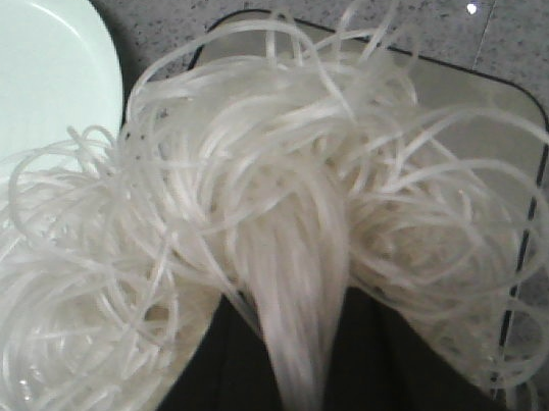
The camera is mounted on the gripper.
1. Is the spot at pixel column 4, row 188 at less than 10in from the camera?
Yep.
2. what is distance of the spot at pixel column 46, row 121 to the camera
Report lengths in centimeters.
Depth: 22.8cm.
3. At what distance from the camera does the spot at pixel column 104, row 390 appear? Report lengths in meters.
Roughly 0.131m.
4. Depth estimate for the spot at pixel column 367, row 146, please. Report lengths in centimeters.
Its depth is about 12.6cm.
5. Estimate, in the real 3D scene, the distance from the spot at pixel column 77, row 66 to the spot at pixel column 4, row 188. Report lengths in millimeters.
About 63mm apart.
